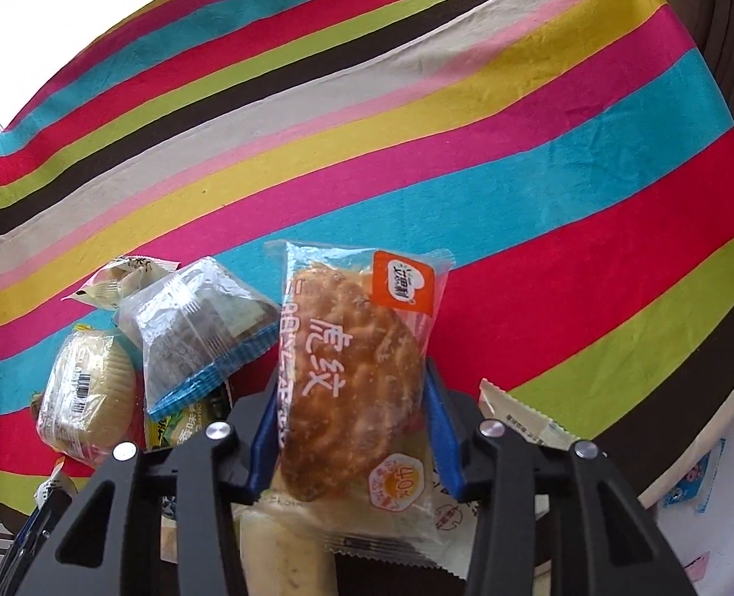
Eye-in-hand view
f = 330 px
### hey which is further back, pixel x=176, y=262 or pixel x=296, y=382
pixel x=176, y=262

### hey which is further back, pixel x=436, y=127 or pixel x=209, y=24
pixel x=209, y=24

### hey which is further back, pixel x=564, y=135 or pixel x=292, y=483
pixel x=564, y=135

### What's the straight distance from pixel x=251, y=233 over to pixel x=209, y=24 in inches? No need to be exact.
~13 inches

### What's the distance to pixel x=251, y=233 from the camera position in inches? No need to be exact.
~8 inches

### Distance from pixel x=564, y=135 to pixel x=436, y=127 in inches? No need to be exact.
~4 inches

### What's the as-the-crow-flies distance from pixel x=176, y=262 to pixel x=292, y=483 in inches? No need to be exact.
~7 inches

